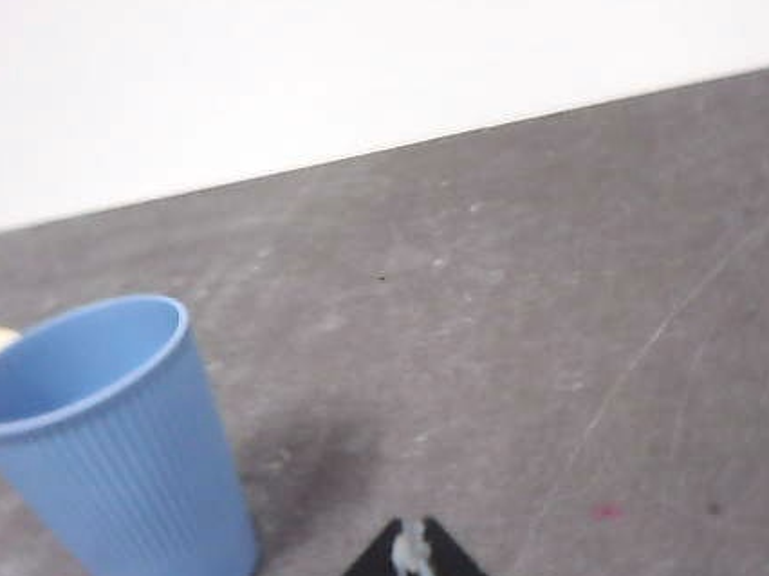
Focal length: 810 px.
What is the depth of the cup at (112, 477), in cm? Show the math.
Physical size ≈ 6.9 cm
Endpoints: (50, 528), (212, 396)
Apparent size = √((212 − 50)² + (528 − 396)²) = 209 px
Depth = focal length × physical size / apparent size = 810 × 6.9 / 209 = 26.7 cm
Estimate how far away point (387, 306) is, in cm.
48.2
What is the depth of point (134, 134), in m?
0.761
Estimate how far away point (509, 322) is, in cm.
42.7
